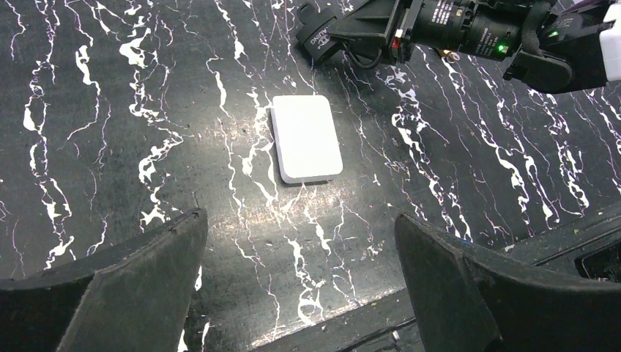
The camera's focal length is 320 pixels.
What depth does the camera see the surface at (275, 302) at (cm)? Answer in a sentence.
Looking through the camera, the surface at (275, 302) is about 32.4 cm away.
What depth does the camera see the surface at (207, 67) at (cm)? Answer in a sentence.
The camera is separated from the surface at (207, 67) by 39.1 cm.
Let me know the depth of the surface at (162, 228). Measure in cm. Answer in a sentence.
Measured from the camera, the surface at (162, 228) is 11.5 cm away.
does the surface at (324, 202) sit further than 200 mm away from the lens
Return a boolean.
True
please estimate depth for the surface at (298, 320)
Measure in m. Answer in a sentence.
The surface at (298, 320) appears at a camera distance of 0.324 m.
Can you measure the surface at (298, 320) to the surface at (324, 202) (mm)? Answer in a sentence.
The real-world distance between the surface at (298, 320) and the surface at (324, 202) is approximately 130 mm.
